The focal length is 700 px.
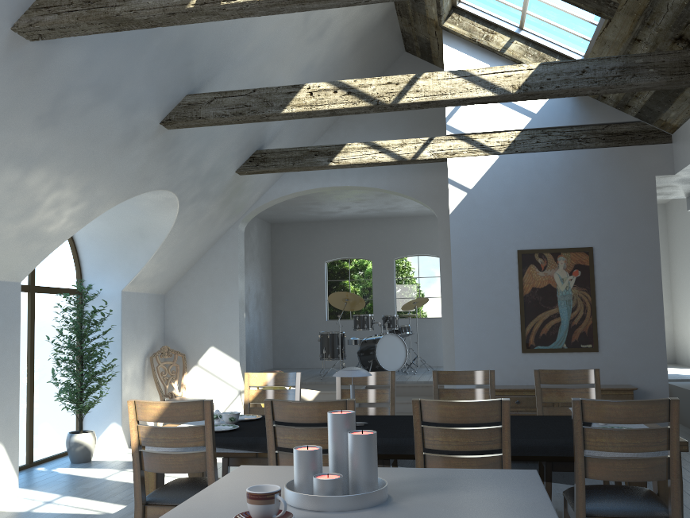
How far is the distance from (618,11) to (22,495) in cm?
617

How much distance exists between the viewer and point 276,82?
696 cm

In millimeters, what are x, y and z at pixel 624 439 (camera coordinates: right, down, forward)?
(1278, 826, 3241)

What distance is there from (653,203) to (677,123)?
2.62 feet

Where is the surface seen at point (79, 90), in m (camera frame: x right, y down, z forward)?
(-1.84, -1.16, 4.85)

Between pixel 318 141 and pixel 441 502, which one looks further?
pixel 318 141

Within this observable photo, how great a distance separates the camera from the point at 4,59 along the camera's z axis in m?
4.13

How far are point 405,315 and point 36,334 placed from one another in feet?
22.9

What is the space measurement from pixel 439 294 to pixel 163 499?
10.5m

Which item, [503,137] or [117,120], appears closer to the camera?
[117,120]

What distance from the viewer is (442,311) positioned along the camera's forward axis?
28.2 ft

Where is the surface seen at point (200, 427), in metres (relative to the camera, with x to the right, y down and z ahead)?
(-0.75, 0.87, 3.61)

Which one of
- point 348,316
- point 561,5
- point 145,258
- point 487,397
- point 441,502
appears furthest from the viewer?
point 348,316

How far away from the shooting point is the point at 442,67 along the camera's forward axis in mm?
8808

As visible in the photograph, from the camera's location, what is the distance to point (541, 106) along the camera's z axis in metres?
7.34

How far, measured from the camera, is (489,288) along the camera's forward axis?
7.27 metres

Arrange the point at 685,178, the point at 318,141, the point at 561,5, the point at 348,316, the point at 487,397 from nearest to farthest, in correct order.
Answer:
the point at 487,397 < the point at 561,5 < the point at 685,178 < the point at 318,141 < the point at 348,316

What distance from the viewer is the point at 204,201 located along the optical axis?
7865 millimetres

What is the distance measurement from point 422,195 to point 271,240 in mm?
6178

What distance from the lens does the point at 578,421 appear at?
329cm

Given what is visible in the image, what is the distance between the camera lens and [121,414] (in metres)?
7.95

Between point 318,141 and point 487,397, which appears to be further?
point 318,141

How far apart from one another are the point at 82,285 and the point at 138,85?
289 cm
